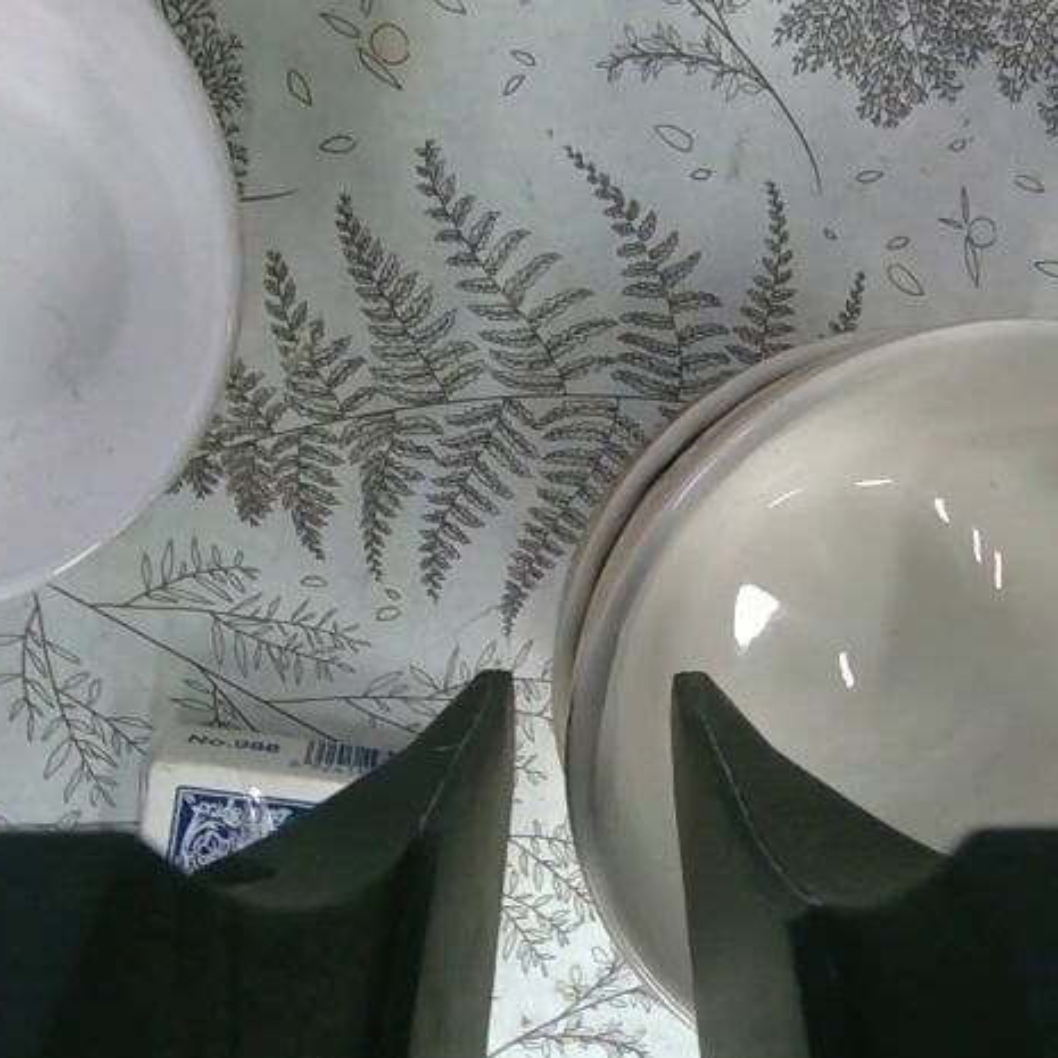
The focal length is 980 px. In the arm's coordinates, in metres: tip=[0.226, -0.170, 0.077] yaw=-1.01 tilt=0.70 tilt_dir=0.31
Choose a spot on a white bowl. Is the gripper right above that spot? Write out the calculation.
White bowl: at (1006, 476)
Spot straight below the gripper: (597, 679)
Error right in the image ≈ 0.071 m
Error up in the image ≈ 0.029 m
Image right, in the arm's axes = (cos(yaw), sin(yaw)) = (cos(-1.01), sin(-1.01)) = (0.532, -0.847)
Image up, in the arm's axes = (-sin(yaw), cos(yaw)) = (0.847, 0.532)
Move = error right * image right + error up * image up = 0.071 * (0.532, -0.847) + 0.029 * (0.847, 0.532) = (0.062, -0.045) m
New position = tip + move = (0.226, -0.170) + (0.062, -0.045) = (0.288, -0.215) m
Distance to move = sqrt(0.062^2 + (-0.045)^2) = 0.077 m
Lined up (within 0.02 m)? 0.077 >= 0.02, so no
